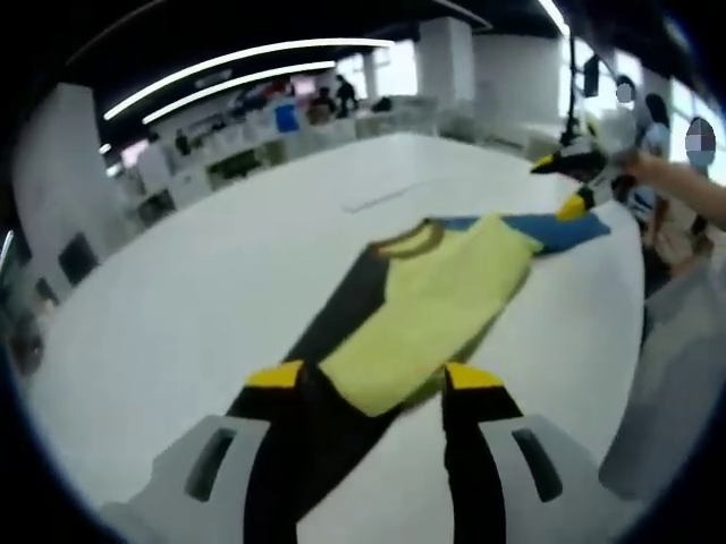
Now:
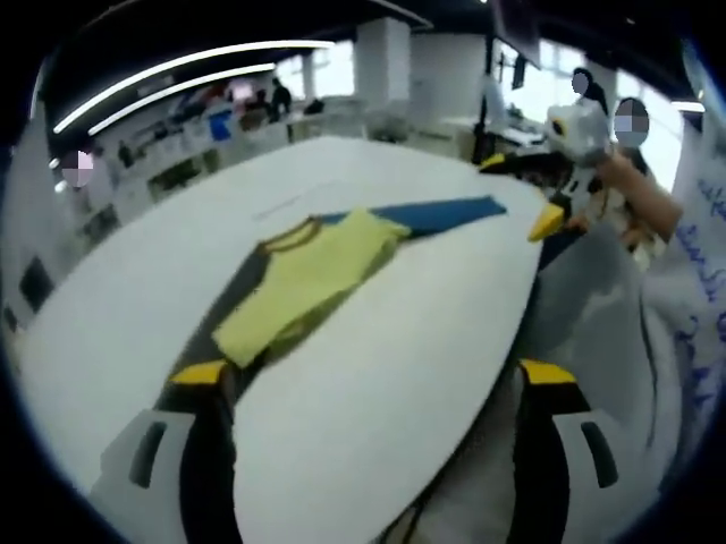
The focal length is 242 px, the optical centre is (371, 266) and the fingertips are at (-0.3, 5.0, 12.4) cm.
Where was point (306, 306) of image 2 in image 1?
[459, 335]
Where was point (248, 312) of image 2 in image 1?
[377, 333]
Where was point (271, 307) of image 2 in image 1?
[408, 329]
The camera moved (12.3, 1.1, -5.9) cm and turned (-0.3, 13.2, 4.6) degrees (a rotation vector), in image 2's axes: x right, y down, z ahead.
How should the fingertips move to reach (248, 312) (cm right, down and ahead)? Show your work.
Match in image 1: (377, 333)
Lens distortion: too large to triangulate
Depth by eye ≈ 28.7 cm
Right of the camera ≈ -16.3 cm
Down from the camera ≈ 6.1 cm
From the fingertips = (right, down, depth) - fingertips = (-16.3, 6.1, 28.7) - (-0.3, 5.0, 12.4) = (-16.0, 1.1, 16.3) cm
Between the fingers? no
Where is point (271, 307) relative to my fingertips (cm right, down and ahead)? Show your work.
Match in image 1: (408, 329)
Lens distortion: too large to triangulate
Depth by eye ≈ 29.9 cm
Right of the camera ≈ -13.3 cm
Down from the camera ≈ 5.5 cm
From the fingertips = (right, down, depth) - fingertips = (-13.3, 5.5, 29.9) - (-0.3, 5.0, 12.4) = (-13.0, 0.5, 17.5) cm
Between the fingers? no
